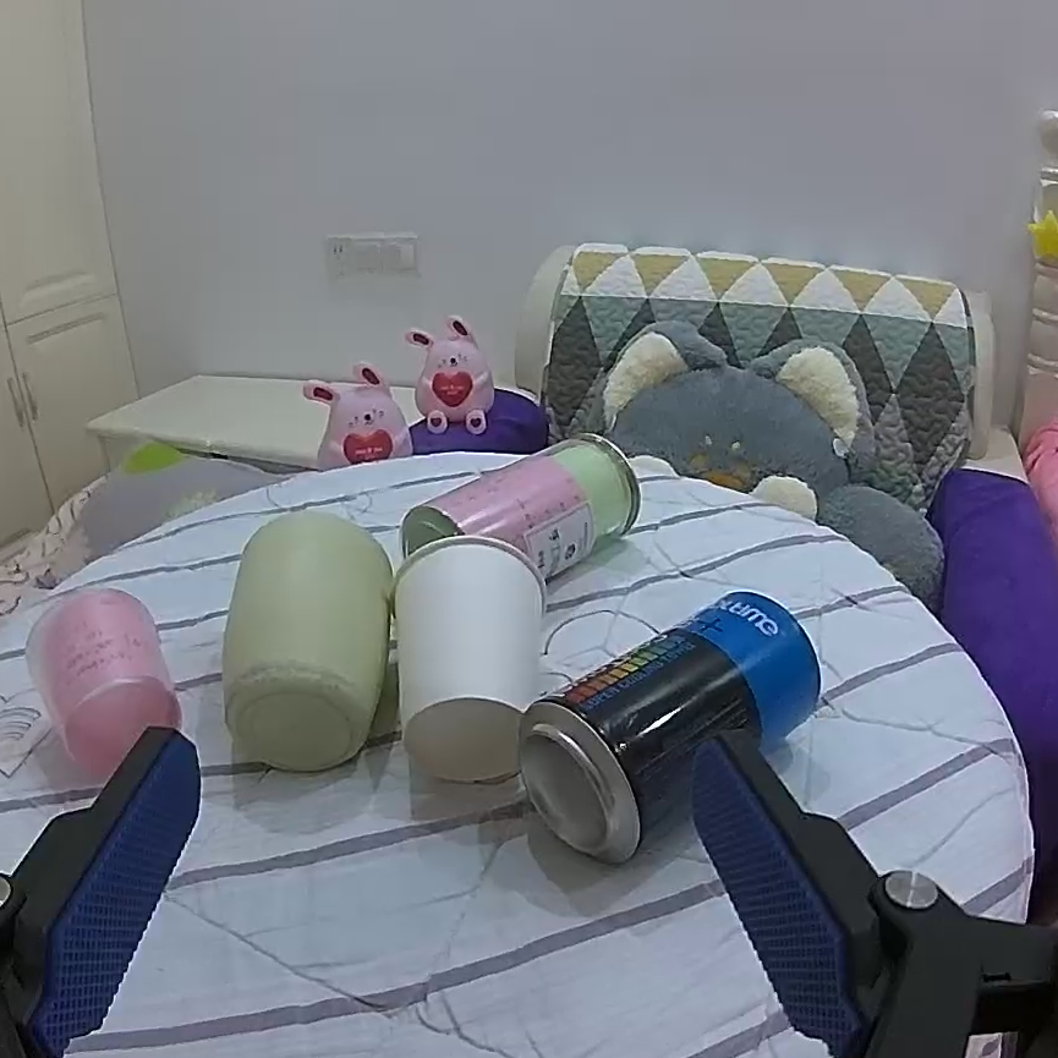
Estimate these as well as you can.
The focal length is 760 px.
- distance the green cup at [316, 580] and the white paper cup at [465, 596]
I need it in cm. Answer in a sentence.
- A string stretched from the green cup at [316, 580] to the white paper cup at [465, 596] would measure 6.4 centimeters.
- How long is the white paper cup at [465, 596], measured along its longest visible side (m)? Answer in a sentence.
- The real-world length of the white paper cup at [465, 596] comes to approximately 0.103 meters.
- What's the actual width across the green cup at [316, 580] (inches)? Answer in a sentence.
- The real-world width of the green cup at [316, 580] is close to 2.7 inches.
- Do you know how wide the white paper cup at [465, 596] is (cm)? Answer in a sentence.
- To grasp the white paper cup at [465, 596], the gripper must open about 5.5 centimeters.
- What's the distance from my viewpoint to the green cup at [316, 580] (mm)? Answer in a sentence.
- From where the picture was taken, the green cup at [316, 580] is about 317 millimeters away.
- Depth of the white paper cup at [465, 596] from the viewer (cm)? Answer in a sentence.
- Along the camera's viewing axis, the white paper cup at [465, 596] is 30.6 centimeters out.
